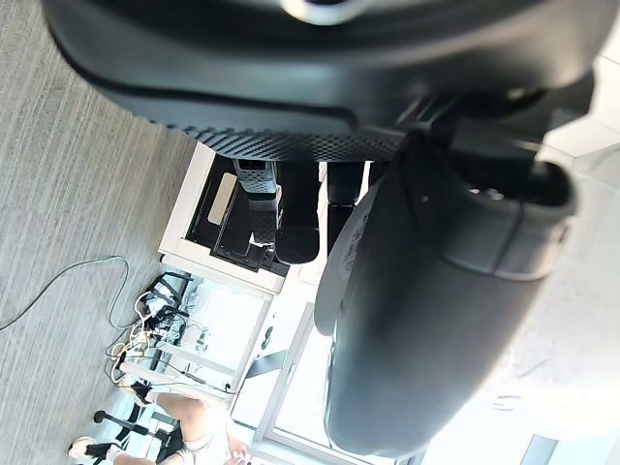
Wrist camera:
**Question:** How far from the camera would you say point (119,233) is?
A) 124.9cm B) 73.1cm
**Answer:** A

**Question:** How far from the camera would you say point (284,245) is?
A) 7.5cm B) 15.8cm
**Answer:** B

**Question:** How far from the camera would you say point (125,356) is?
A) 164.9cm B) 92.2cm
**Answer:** A

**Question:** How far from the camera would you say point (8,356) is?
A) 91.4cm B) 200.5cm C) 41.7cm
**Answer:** A

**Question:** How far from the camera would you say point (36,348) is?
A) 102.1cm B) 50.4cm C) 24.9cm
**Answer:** A

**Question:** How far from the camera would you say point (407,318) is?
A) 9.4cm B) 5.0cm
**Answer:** B

